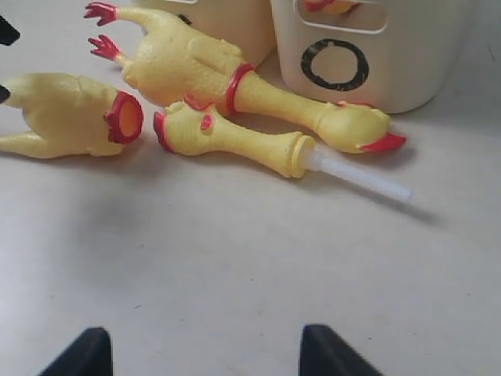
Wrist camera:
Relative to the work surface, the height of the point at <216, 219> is 0mm.
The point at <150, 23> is 75mm above the work surface.
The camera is 354mm above the work surface.
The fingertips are 242mm off the work surface.
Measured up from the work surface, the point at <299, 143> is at 38mm.
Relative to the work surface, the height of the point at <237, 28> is 62mm.
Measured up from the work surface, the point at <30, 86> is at 79mm.
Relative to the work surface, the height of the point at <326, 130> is 25mm.
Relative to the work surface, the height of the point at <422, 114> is 0mm.
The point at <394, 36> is 92mm above the work surface.
